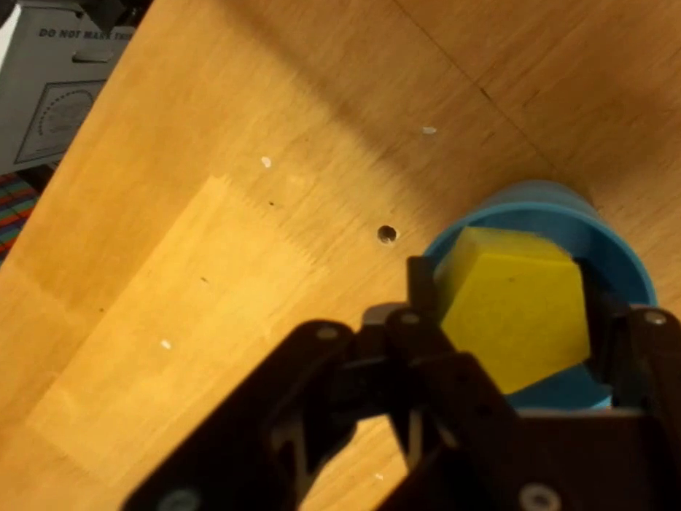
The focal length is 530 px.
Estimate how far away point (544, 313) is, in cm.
14.3
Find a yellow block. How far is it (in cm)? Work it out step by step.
Position in the image: (510, 278)
Edge pixels: (504, 230), (520, 388)
Apparent span = sqrt((520 - 504)^2 + (388 - 230)^2) = 159 px
True span ≈ 4.5 cm
Depth = focal length * true span / apparent span = 530 * 4.5 / 159 = 15.0 cm
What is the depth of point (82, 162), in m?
0.29
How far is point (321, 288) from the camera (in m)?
0.28
